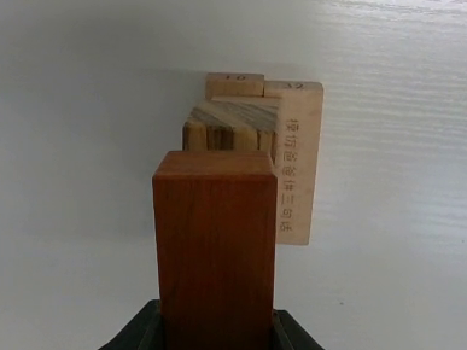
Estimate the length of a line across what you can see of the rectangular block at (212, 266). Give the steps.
Actual span ≈ 2.9 cm
Endpoints: (158, 266), (273, 266)
Span in pixels = 273 − 158 = 115 px
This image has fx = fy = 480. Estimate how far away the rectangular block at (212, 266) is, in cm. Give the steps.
Distance = focal length × actual span ÷ span in pixels = 480 × 2.9 ÷ 115 = 12.1 cm
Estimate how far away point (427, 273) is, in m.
0.249
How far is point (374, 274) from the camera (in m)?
0.253
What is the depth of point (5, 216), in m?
0.259
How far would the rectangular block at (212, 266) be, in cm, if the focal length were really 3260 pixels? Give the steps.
Distance = focal length × actual span ÷ span in pixels = 3260 × 2.9 ÷ 115 = 82.2 cm
